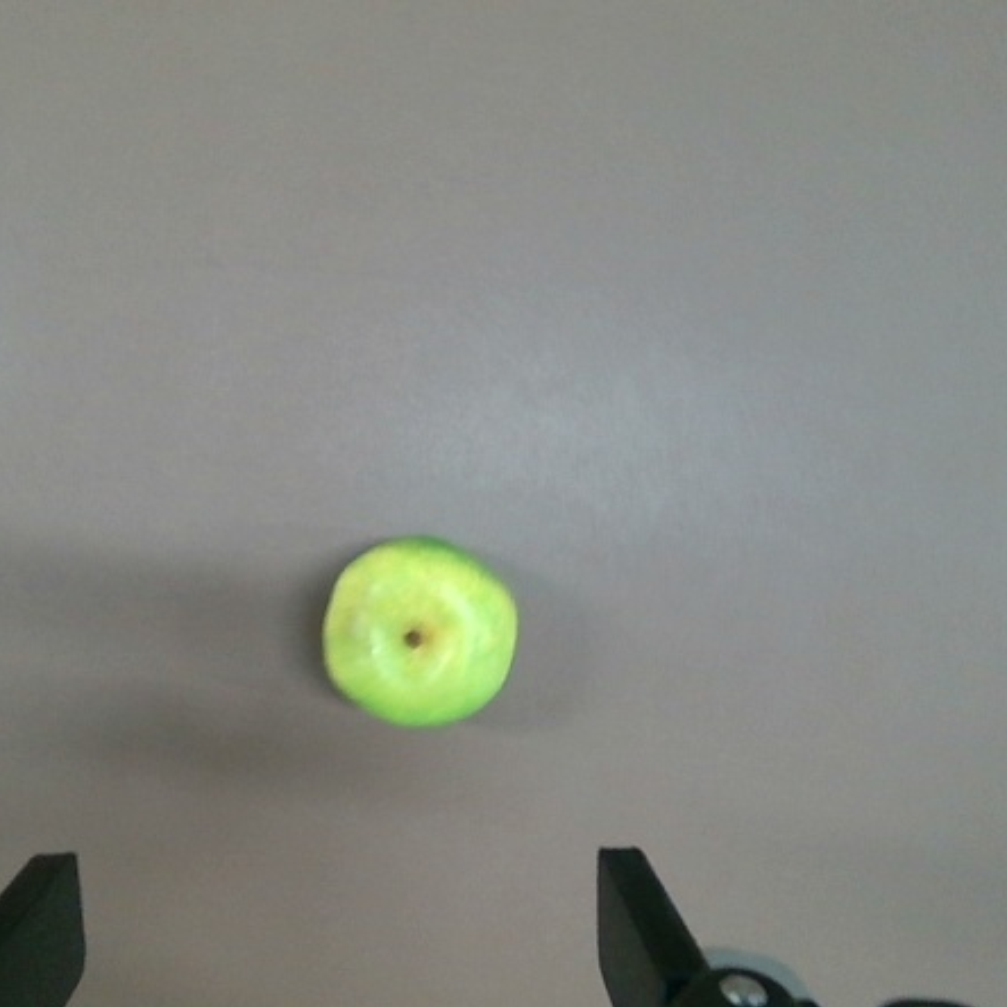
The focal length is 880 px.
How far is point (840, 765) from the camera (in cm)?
39.7
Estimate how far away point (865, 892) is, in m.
0.399
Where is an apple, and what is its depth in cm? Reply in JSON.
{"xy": [420, 624], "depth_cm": 32.6}
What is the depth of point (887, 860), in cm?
39.8
